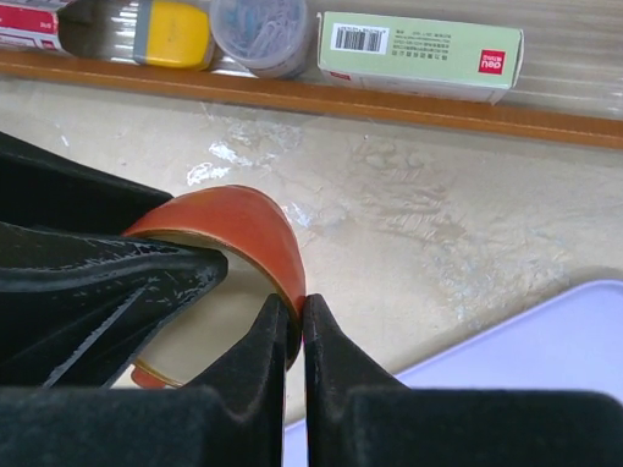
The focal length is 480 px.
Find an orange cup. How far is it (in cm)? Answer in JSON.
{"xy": [236, 221], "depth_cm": 13.7}
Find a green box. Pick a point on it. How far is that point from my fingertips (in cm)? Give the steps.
Where the fingertips would meet: pixel (296, 304), depth ≈ 15.0 cm
Green box: pixel (393, 54), depth ≈ 27.3 cm
Ahead = object depth − fingertip depth = 27.3 − 15.0 = 12.3 cm
Right of the fingertips ≈ 5.5 cm
Down from the fingertips ≈ -13.0 cm
Distance = √(ahead² + right² + down²) = √(12.3² + 5.5² + (-13.0)²) = 18.7 cm
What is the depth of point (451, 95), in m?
0.296
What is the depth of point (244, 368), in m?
0.089
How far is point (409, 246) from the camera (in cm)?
33.3
